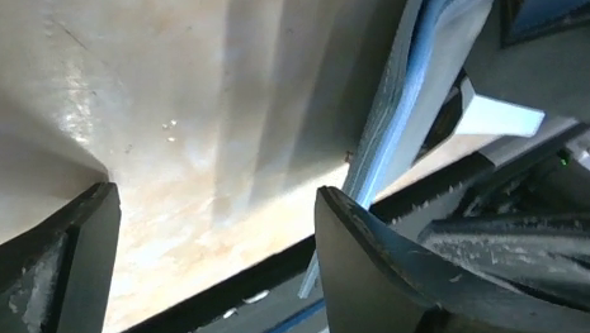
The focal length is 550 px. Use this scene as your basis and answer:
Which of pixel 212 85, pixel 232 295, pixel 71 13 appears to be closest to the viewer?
pixel 71 13

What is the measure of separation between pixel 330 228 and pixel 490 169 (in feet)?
0.988

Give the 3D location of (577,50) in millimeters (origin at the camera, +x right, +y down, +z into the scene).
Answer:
(95, -40, 199)

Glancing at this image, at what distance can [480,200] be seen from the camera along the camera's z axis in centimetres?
41.8

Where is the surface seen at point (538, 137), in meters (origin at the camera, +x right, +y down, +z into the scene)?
(0.178, -0.023, 0.435)

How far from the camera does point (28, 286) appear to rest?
0.076 m

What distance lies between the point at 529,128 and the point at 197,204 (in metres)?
0.150

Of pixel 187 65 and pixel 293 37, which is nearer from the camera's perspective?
pixel 187 65

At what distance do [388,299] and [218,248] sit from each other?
5.41 inches

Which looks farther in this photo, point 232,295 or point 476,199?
point 476,199

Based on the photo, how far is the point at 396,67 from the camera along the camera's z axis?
0.174m

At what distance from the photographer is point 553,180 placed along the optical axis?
0.446 metres

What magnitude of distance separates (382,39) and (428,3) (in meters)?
0.022

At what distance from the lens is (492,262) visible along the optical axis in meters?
0.178

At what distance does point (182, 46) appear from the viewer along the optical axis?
0.124 metres

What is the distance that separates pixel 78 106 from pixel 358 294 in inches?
2.79

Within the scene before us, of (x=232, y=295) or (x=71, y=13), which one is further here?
(x=232, y=295)

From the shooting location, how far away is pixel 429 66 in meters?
0.189

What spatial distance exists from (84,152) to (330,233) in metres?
0.062

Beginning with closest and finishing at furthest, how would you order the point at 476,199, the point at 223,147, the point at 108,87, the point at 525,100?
the point at 108,87, the point at 223,147, the point at 525,100, the point at 476,199

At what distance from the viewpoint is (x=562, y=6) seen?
0.207m

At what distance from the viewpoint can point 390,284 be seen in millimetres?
87

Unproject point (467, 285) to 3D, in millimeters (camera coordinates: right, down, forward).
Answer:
(25, 18, 88)
